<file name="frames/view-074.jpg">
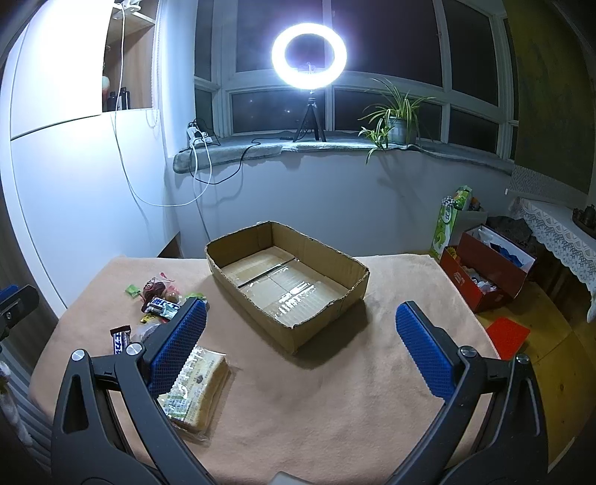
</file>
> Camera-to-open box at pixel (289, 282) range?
Around 406mm.
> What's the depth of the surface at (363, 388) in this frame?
224mm or so.
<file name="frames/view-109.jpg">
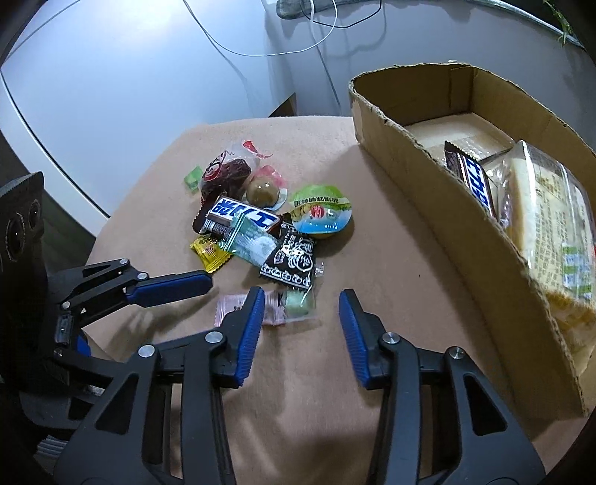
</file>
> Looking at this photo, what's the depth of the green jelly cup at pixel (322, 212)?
Close to 139mm.
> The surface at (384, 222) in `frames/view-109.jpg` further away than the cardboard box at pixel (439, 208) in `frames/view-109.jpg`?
Yes.
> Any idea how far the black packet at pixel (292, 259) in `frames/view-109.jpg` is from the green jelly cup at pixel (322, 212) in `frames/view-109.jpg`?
Straight line: 34mm.
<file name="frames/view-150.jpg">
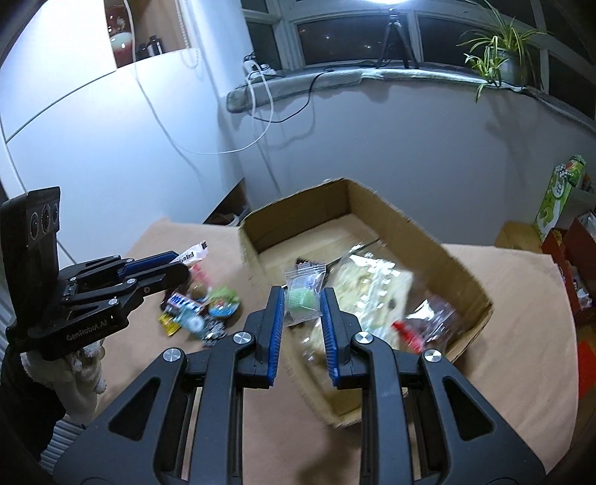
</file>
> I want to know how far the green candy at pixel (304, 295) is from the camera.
The camera is 121mm from the green candy at pixel (304, 295).
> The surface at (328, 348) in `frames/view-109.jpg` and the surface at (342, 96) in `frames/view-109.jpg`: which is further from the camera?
The surface at (342, 96) in `frames/view-109.jpg` lies farther out.
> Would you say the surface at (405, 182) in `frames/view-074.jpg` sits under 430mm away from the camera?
No.
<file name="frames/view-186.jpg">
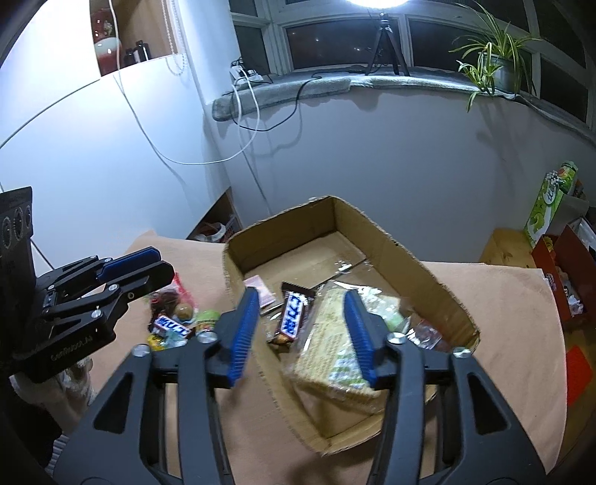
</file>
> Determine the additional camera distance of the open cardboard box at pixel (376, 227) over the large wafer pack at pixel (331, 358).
Looks like 76mm.
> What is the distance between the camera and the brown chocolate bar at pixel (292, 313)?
231mm.
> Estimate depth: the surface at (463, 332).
Depth: 157mm.
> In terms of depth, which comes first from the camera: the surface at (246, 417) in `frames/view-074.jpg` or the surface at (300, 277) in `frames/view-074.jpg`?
The surface at (246, 417) in `frames/view-074.jpg`, I think.
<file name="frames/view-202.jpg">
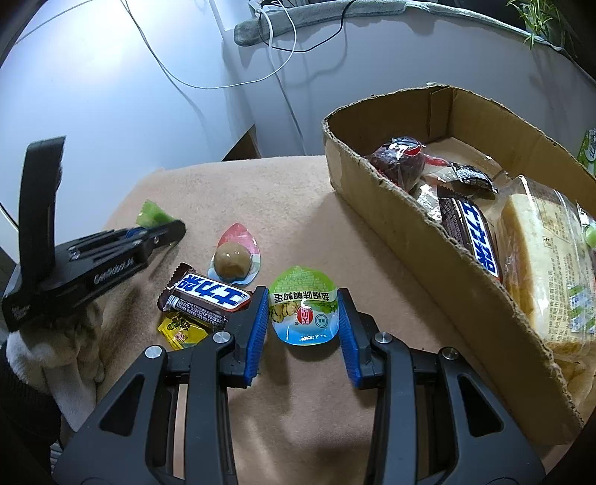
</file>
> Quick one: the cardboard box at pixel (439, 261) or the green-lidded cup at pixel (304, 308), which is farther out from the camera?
That would be the green-lidded cup.
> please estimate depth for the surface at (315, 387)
100mm.
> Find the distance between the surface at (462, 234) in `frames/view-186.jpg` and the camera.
Looks like 637mm.
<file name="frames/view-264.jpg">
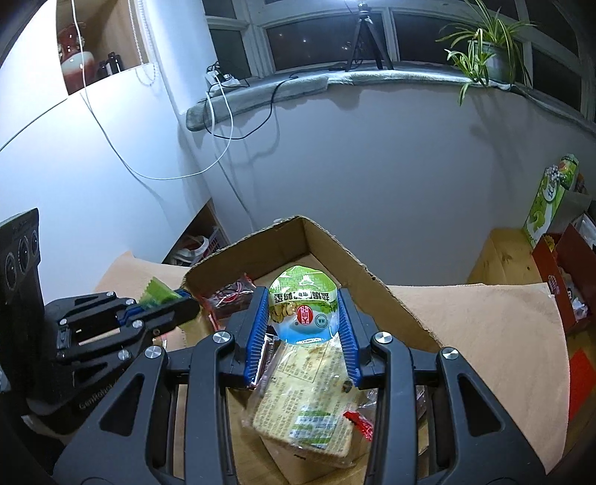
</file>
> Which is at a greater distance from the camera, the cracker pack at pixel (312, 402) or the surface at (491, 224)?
The surface at (491, 224) is the more distant one.
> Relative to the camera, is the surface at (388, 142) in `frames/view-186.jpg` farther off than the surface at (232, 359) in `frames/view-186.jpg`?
Yes.
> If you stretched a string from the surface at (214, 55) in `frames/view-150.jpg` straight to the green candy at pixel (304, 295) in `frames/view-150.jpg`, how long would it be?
Best guess: 802mm.
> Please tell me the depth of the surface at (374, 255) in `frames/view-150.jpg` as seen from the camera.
Roughly 277mm from the viewpoint.
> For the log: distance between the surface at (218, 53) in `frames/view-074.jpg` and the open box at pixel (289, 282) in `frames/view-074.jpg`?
Roughly 1528mm in a straight line.
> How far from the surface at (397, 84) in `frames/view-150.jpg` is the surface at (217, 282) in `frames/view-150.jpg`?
My estimate is 582mm.
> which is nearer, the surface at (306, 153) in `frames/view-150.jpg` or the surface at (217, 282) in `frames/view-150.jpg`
Pretty sure it's the surface at (217, 282) in `frames/view-150.jpg`.
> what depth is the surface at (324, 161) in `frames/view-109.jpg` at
Around 193mm.
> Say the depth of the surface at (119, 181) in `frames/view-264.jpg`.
About 414mm from the camera.
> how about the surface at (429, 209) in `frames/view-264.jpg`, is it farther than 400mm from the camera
Yes.
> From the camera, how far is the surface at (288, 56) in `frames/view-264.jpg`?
Roughly 990mm.
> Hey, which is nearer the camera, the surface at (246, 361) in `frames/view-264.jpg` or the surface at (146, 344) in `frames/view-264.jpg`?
The surface at (246, 361) in `frames/view-264.jpg` is closer.
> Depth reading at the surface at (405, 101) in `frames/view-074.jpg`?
645mm, roughly.
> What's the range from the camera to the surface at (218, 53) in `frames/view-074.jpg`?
The depth is 1084mm.
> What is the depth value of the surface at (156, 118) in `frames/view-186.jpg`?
Depth: 452mm.
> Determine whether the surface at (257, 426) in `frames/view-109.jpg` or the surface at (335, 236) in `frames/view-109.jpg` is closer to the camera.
The surface at (257, 426) in `frames/view-109.jpg` is the nearer one.
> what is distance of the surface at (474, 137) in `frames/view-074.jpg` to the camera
About 1332mm.
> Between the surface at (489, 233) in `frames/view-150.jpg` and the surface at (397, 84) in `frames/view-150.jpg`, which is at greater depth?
Probably the surface at (489, 233) in `frames/view-150.jpg`.
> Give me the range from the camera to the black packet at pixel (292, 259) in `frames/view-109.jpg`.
It's 131mm away.
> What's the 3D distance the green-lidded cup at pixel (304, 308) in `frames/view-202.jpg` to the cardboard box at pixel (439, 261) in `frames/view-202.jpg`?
66mm or so.
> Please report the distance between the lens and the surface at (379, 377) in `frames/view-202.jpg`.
It's roughly 63mm from the lens.
